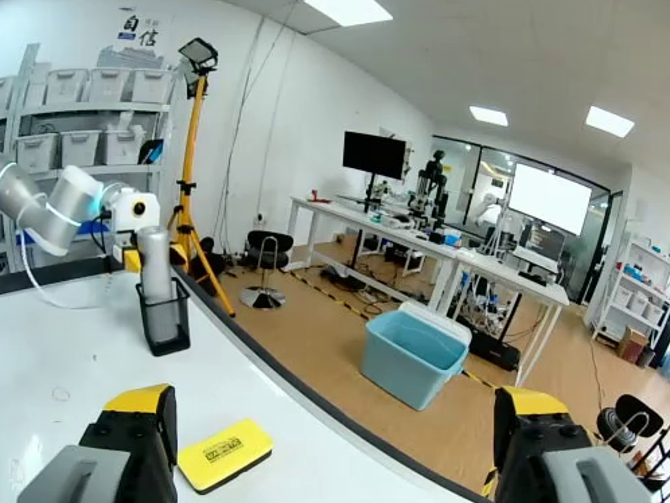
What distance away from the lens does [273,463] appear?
0.823 feet

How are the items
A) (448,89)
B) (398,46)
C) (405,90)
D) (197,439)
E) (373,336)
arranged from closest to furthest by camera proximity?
(197,439)
(373,336)
(398,46)
(448,89)
(405,90)

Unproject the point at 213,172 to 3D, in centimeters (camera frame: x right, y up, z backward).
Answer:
(-114.0, 75.3, -242.9)

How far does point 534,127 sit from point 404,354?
4.436 metres

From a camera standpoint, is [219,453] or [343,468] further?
[343,468]

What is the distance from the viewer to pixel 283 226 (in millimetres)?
3314

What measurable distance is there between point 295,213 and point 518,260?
6.465 feet

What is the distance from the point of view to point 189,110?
200.7cm

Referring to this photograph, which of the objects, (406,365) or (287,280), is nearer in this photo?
(406,365)

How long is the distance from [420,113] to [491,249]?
12.347 ft

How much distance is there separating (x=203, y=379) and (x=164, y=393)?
13.26 inches

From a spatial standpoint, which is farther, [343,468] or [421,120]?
[421,120]

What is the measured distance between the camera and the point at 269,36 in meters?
2.291

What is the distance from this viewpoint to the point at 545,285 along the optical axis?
1457mm

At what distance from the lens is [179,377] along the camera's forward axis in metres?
0.340

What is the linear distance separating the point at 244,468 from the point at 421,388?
1.265 meters

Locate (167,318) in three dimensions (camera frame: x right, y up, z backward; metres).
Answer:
(-0.261, -0.100, -0.377)

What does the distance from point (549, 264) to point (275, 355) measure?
6.264 ft

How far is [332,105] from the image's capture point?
3.297 meters

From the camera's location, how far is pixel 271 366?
1.385ft

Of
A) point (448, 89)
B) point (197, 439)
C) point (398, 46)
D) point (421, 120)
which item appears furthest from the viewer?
point (421, 120)

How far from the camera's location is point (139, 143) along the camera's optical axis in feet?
4.756

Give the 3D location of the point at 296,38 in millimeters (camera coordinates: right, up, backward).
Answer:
(-430, 2428, -2531)
